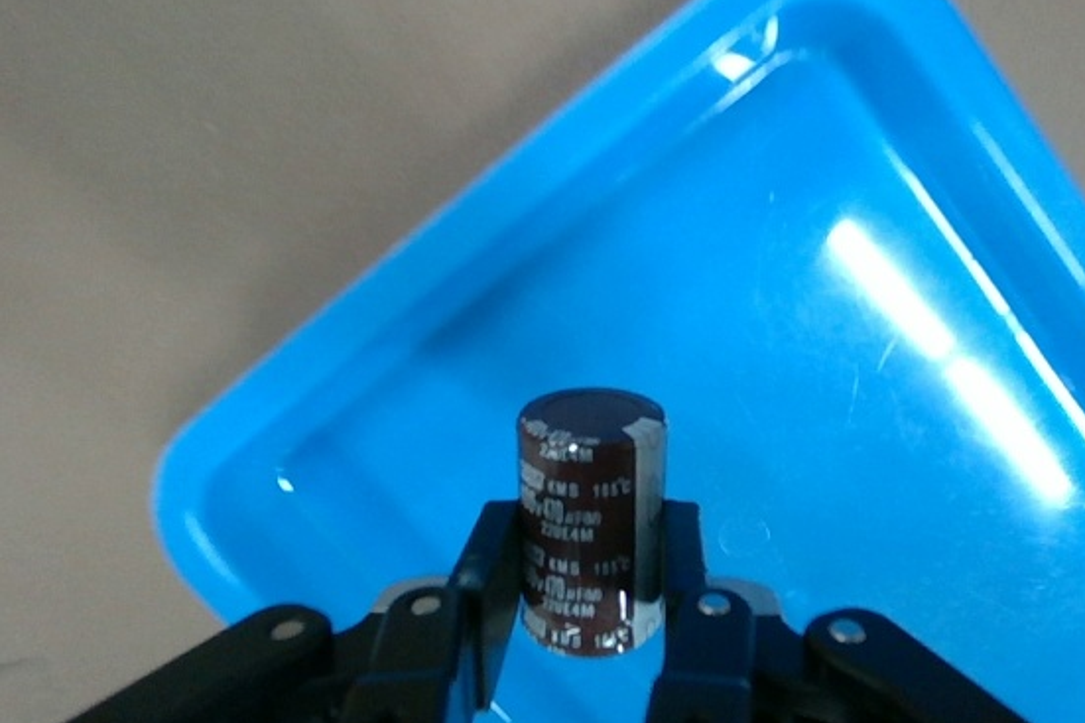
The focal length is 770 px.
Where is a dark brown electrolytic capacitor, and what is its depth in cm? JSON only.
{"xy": [585, 513], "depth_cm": 14.3}
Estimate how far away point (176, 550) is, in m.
0.22
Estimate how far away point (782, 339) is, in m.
0.23
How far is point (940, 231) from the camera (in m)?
0.22
